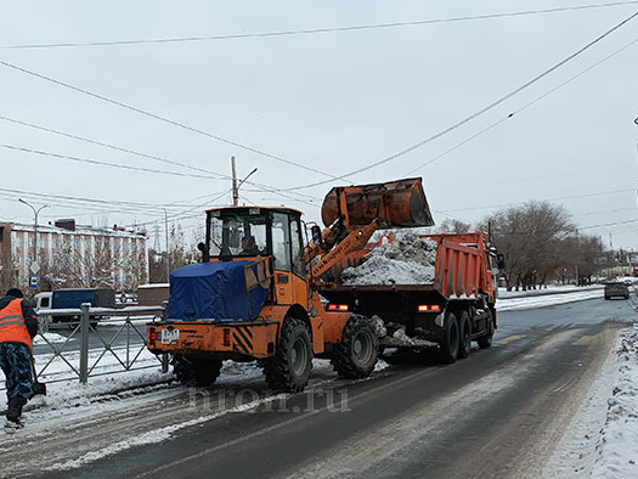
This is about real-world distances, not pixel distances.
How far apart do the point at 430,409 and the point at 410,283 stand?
4.99 metres

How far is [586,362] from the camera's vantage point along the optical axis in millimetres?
14452

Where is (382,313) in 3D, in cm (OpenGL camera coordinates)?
(132, -157, -1471)

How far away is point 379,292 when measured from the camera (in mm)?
14496

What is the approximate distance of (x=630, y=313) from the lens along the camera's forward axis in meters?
36.3

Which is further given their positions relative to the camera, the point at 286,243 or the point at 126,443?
the point at 286,243

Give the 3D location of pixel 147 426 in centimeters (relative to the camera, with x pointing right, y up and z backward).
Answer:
(-210, -229, -827)

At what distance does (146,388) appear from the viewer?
37.8 ft

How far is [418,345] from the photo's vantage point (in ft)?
49.7

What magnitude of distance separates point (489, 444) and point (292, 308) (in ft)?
15.2

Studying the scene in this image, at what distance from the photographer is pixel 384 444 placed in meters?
7.33

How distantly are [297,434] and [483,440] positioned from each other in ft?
6.65

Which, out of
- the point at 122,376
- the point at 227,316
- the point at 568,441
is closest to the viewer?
the point at 568,441

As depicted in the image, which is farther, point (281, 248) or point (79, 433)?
point (281, 248)

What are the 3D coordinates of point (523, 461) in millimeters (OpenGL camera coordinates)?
(1917, -2097, -6639)

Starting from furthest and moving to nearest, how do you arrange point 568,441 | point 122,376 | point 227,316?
point 122,376
point 227,316
point 568,441

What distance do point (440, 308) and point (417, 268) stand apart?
3.18ft

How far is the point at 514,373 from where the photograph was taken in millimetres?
12966

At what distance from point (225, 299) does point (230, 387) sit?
2261 millimetres

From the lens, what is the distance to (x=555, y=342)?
19.6 meters

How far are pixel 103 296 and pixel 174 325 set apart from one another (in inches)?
838

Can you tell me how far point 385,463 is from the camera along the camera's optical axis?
656 cm
